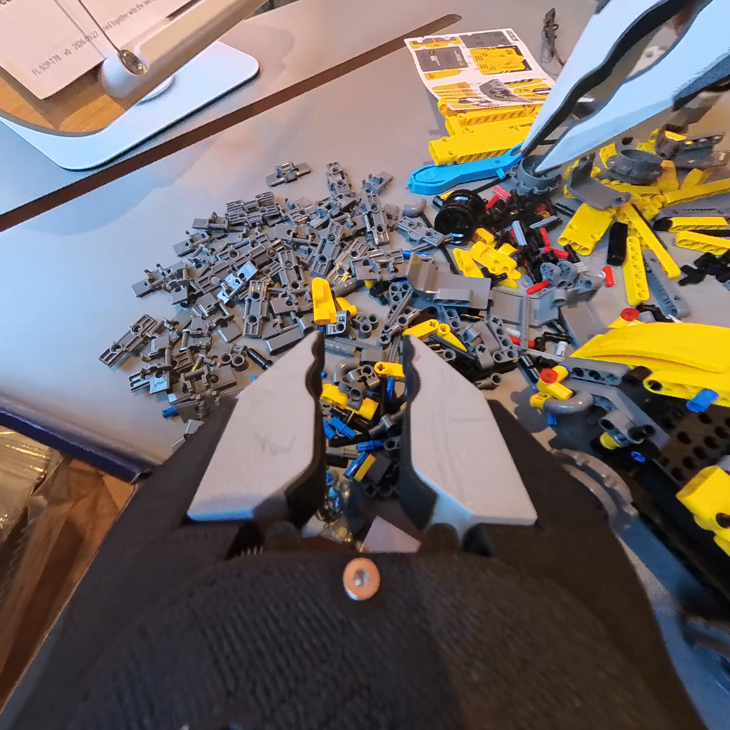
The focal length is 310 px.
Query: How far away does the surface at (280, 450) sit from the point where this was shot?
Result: 0.077 m
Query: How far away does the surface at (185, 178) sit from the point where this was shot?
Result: 0.263 m
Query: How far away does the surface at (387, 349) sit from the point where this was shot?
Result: 0.195 m
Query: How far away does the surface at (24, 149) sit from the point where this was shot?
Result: 0.279 m
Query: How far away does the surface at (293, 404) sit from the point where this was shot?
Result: 0.091 m
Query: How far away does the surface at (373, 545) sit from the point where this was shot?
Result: 0.152 m
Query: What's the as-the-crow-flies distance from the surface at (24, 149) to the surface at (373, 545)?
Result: 0.443 m
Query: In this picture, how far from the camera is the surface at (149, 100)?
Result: 0.302 m
